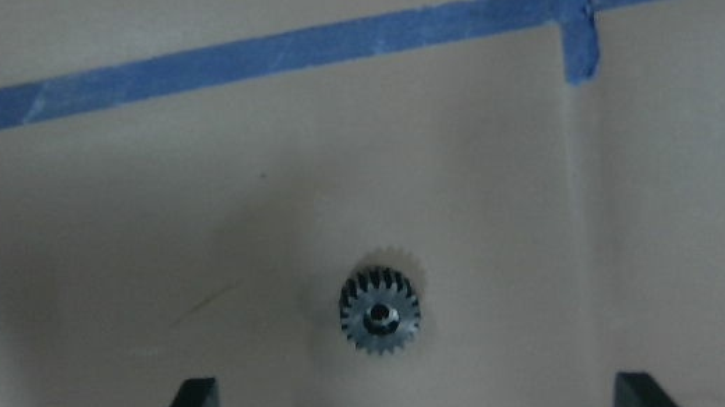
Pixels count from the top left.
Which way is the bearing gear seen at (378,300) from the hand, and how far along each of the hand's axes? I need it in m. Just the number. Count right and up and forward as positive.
[-0.008, 0.016, 0.018]
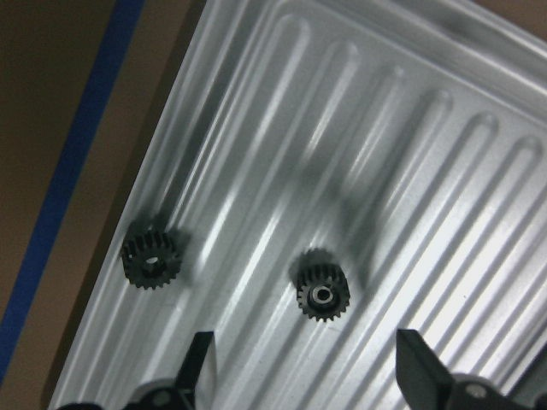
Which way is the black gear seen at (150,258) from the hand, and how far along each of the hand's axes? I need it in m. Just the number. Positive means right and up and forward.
[-0.061, 0.037, 0.000]
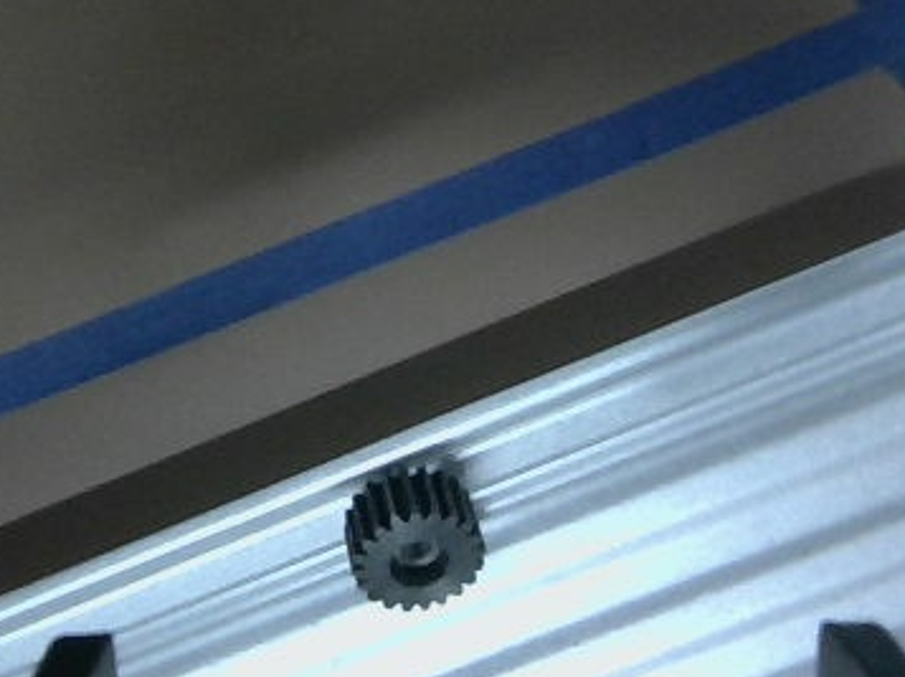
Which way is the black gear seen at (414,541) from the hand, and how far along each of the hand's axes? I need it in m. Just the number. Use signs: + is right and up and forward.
[-0.005, 0.006, 0.028]
